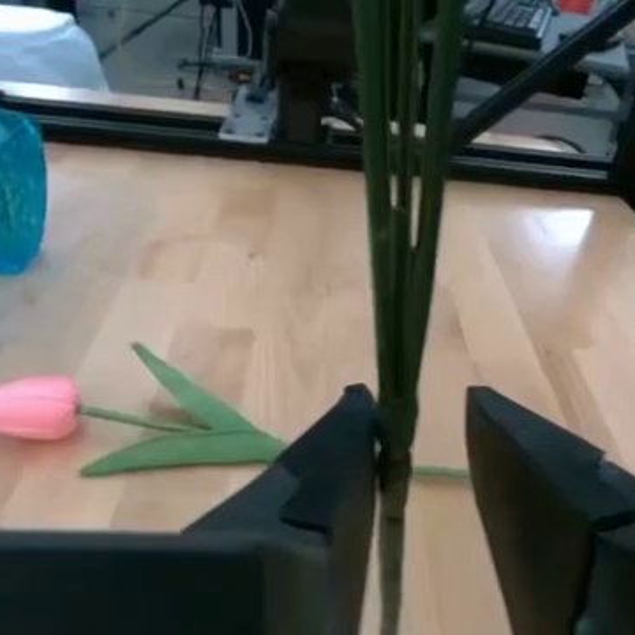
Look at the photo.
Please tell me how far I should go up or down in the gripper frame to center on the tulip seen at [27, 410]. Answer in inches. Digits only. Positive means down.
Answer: 2.9
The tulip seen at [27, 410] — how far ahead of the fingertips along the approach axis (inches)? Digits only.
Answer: 5.4
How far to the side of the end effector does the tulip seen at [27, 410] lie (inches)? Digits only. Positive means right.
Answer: -6.7
